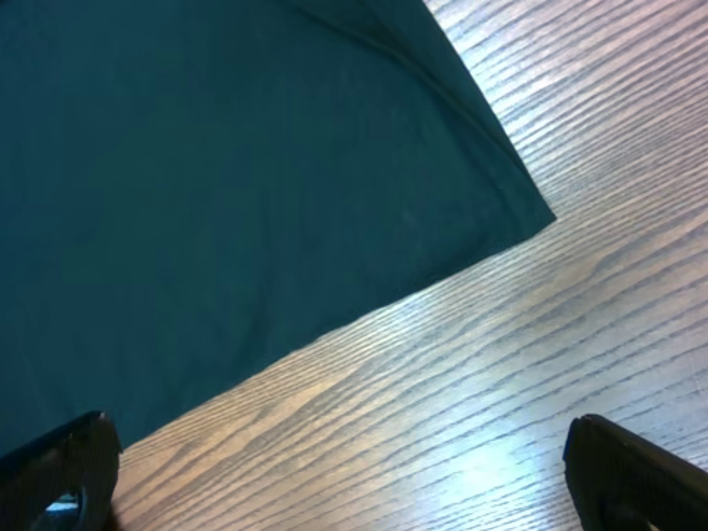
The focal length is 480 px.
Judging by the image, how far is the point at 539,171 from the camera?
263 millimetres

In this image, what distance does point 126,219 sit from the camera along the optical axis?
341 millimetres

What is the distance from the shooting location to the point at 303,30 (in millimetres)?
288

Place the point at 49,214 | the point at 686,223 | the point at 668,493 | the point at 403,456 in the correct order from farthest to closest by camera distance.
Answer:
the point at 49,214, the point at 403,456, the point at 686,223, the point at 668,493

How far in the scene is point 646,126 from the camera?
247mm

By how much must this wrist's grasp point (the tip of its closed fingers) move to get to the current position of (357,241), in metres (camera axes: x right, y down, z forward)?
(0.005, -0.049, 0.201)

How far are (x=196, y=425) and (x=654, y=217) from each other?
32.2cm

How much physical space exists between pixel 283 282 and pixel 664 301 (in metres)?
0.218

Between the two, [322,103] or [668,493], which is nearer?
[668,493]

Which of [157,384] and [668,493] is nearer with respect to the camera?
[668,493]

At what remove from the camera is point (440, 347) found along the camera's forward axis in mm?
292

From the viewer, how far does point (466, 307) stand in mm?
284

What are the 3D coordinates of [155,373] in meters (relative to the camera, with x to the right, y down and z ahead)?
(-0.148, 0.081, 0.352)

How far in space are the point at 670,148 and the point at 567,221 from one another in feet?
0.197

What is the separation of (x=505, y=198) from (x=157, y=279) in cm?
24.2

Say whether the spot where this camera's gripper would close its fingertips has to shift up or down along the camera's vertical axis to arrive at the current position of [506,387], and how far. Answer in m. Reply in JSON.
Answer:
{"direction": "down", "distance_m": 0.037}

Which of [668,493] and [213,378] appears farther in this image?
[213,378]

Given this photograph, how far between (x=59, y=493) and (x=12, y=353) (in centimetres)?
39.5

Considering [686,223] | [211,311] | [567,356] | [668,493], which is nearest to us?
[668,493]

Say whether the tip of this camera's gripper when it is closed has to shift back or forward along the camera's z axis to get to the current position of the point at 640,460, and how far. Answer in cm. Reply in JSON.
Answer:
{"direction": "back", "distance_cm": 2.2}

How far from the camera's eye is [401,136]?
11.06 inches

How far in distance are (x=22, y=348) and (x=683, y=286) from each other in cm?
46.9

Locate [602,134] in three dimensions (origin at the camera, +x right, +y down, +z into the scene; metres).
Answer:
(0.130, -0.069, 0.253)

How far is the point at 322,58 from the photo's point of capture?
287mm

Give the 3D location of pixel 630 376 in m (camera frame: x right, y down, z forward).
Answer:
(0.152, 0.061, 0.265)

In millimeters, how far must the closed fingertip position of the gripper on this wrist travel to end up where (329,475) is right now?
254

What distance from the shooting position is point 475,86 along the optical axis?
26.6 cm
